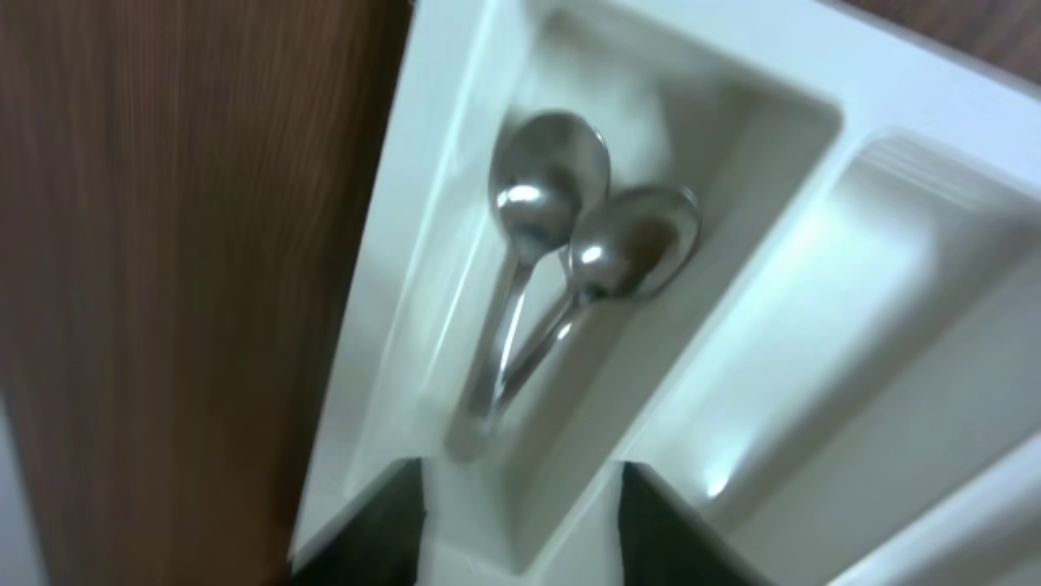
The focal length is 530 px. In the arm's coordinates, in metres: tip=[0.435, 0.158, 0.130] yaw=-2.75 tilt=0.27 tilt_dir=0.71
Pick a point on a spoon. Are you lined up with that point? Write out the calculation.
Spoon: at (635, 238)
Where the gripper would land: (600, 232)
Gap right in the image ≈ 0.013 m
Gap up in the image ≈ 0.000 m
Image right, in the arm's axes = (cos(yaw), sin(yaw)) = (cos(-2.75), sin(-2.75)) = (-0.924, -0.382)
Image up, in the arm's axes = (-sin(yaw), cos(yaw)) = (0.382, -0.924)
Move = gap right × image right + gap up × image up = 0.013 × (-0.924, -0.382) + 0.000 × (0.382, -0.924) = (-0.012, -0.005) m
Target = tip + move = (0.435, 0.158) + (-0.012, -0.005) = (0.423, 0.153) m
Distance to move = √((-0.012)² + (-0.005)²) = 0.013 m
Lined up (within 0.02 m)? 0.013 < 0.02, so yes
